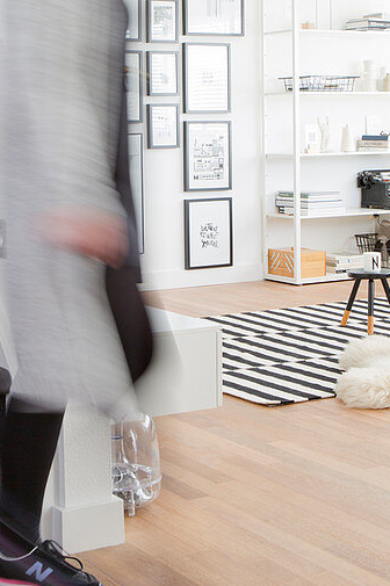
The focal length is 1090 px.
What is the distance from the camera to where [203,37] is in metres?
7.25

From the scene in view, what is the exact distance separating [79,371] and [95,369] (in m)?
0.03

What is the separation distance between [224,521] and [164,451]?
674mm

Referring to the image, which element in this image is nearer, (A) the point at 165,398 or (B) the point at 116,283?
(B) the point at 116,283

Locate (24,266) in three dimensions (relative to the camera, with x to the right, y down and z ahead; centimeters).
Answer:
(-33, -5, 209)

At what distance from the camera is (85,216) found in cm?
203

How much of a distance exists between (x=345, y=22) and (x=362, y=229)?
4.99 feet

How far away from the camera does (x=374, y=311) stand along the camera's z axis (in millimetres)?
5990

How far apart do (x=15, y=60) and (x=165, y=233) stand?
5238 mm

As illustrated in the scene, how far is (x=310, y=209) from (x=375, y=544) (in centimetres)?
489

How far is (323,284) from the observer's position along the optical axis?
7.32 meters

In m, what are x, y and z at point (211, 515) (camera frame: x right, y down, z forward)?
(0.04, 0.59, 2.94)

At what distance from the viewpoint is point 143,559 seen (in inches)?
102

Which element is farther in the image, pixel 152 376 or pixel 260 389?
pixel 260 389

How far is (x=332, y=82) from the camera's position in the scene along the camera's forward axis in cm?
757

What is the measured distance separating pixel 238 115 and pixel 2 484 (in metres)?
5.43

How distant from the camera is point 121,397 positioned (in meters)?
2.20

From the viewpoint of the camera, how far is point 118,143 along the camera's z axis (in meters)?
2.08

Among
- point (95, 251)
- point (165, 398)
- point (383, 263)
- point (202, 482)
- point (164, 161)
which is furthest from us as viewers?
point (164, 161)

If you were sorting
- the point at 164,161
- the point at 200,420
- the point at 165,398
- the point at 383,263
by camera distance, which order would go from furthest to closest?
the point at 164,161
the point at 383,263
the point at 200,420
the point at 165,398

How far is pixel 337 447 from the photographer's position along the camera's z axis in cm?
364

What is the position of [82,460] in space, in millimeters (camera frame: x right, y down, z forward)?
(-264, 391, 2583)

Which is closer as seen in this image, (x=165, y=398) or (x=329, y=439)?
(x=165, y=398)
